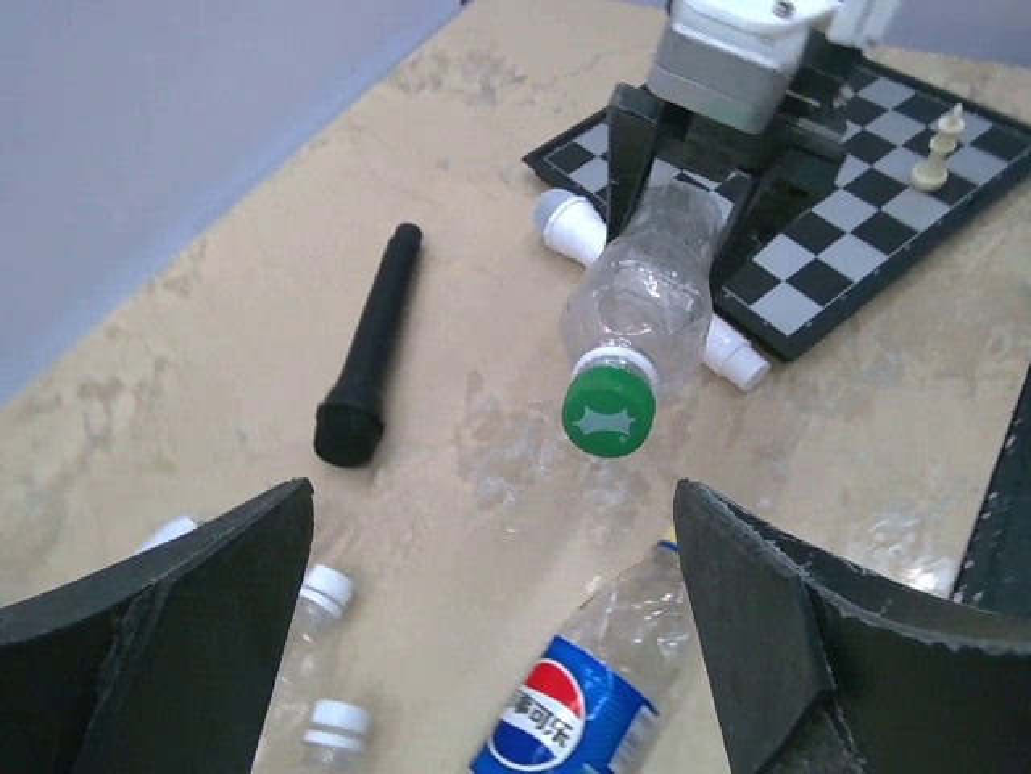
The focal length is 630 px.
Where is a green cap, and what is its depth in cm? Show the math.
Pixel: (609, 402)
Endpoints: (564, 400), (652, 422)
Apparent size = √((652 - 564)² + (422 - 400)²) = 91 px
True size ≈ 2.9 cm
Distance = focal length · true size / apparent size = 630 · 2.9 / 91 = 20.1 cm
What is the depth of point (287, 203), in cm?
64.4
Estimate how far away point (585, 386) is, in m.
0.205
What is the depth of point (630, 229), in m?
0.284
